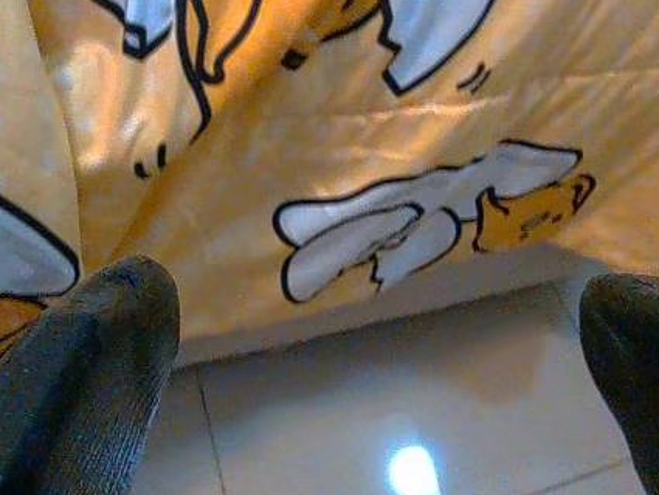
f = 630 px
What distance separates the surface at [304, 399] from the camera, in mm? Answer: approximately 821 mm
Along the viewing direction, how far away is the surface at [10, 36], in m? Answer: approximately 0.291 m
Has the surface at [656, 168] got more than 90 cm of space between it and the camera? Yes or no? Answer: no
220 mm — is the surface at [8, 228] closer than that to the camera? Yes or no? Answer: no
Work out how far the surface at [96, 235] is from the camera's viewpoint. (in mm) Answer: approximately 380 mm
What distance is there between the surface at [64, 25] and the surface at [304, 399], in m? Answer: approximately 0.599 m
